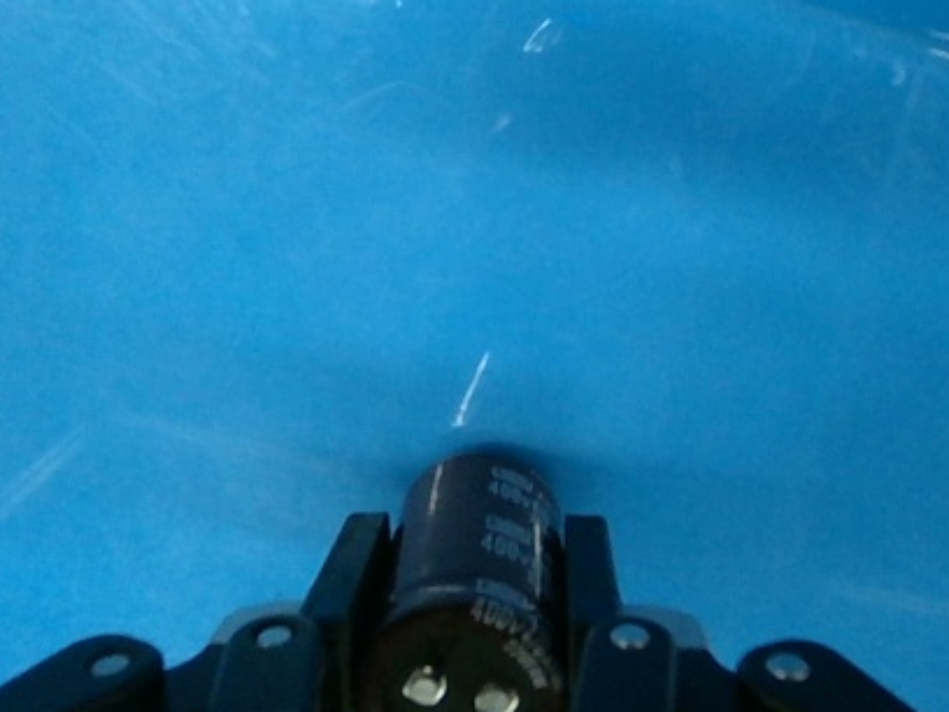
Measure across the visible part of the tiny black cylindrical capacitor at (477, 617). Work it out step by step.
Real span ≈ 2.6 cm
Endpoints: (389, 592), (566, 642)
Span in pixels = sqrt((566 - 389)^2 + (642 - 592)^2) = 184 px
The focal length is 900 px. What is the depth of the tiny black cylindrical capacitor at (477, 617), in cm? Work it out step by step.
Depth = focal length * real span / span in pixels = 900 * 2.6 / 184 = 12.7 cm
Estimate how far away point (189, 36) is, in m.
0.149
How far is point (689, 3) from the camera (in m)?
0.141
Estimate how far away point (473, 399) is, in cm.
16.6
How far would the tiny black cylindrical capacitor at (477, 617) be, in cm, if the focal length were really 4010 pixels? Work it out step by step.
Depth = focal length * real span / span in pixels = 4010 * 2.6 / 184 = 56.7 cm
